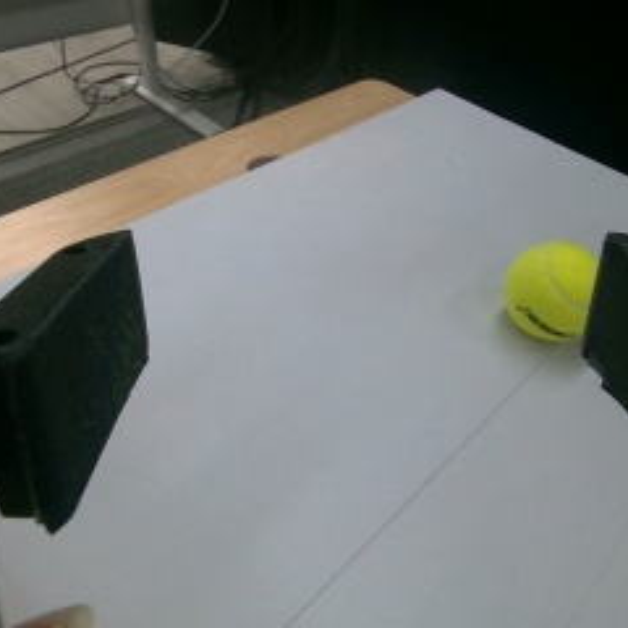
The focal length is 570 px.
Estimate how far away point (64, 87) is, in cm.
204.5
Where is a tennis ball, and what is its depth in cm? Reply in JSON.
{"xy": [550, 273], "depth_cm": 35.7}
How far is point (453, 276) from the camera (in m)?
0.439
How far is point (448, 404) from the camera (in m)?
0.351
